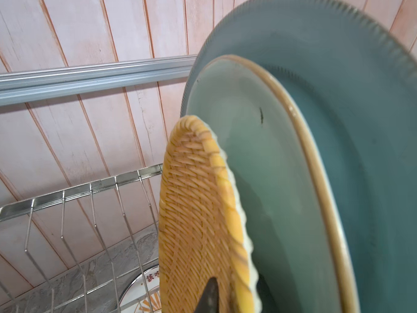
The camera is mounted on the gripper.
[request] What's the straight-line gap from fingertip to the yellow woven plate at (198,217)?
a) 12 mm b) 31 mm c) 50 mm d) 19 mm
[reply] c
[request] What's the straight-line gap from fingertip to the grey-blue plate at (392,139)?
a) 83 mm b) 120 mm
[reply] a
